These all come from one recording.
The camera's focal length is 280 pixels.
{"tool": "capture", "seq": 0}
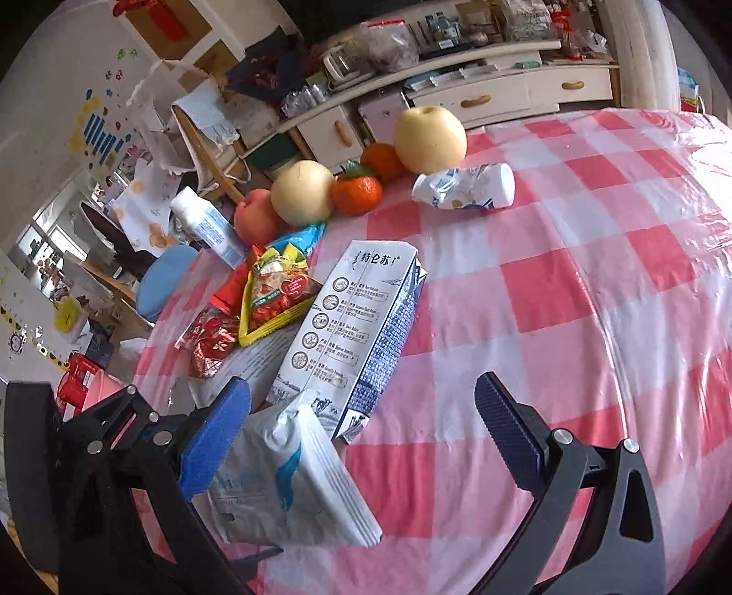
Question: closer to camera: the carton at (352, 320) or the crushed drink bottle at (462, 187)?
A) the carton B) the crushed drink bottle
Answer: A)

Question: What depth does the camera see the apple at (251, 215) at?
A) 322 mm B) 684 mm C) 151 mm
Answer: A)

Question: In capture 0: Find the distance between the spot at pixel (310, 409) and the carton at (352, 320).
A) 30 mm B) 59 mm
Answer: B)

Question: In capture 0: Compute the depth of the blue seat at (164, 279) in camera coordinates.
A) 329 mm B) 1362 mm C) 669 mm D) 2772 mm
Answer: C)

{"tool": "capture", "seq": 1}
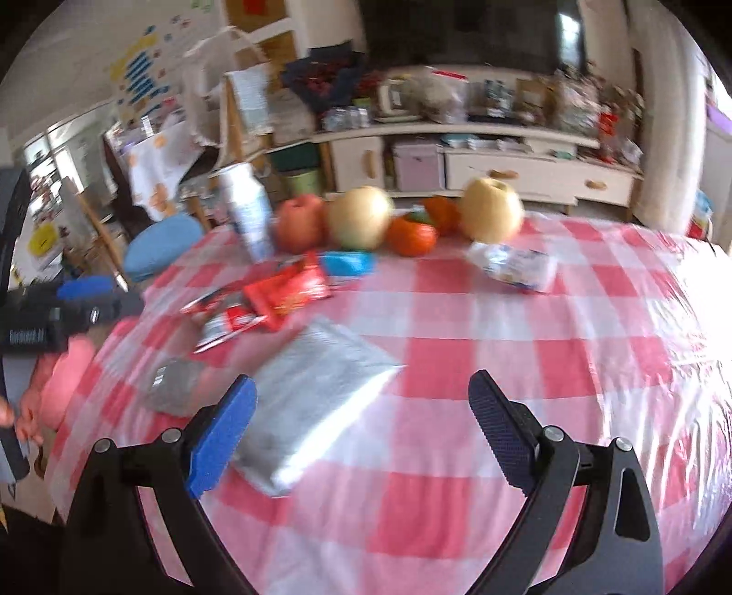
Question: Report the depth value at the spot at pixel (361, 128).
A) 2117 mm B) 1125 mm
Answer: B)

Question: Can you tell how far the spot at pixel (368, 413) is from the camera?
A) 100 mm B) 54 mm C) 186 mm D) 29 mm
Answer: C)

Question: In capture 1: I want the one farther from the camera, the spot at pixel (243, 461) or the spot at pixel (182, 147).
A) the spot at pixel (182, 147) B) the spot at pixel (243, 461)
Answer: A)

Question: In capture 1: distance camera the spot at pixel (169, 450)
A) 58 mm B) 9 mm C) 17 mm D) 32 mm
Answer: A)

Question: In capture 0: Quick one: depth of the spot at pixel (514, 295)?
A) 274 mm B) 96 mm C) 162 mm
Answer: C)

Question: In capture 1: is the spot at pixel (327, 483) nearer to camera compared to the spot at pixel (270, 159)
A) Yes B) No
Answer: A)

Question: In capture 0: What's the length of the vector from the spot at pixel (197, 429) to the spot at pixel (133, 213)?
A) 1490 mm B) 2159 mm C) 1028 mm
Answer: A)

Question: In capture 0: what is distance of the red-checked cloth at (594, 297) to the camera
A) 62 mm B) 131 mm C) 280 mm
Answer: B)

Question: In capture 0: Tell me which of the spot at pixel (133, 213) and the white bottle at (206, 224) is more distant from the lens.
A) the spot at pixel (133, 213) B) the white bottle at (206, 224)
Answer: A)

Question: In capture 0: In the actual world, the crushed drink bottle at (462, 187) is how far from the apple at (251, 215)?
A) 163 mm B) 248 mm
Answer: B)

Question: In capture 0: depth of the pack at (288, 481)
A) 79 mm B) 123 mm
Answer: B)

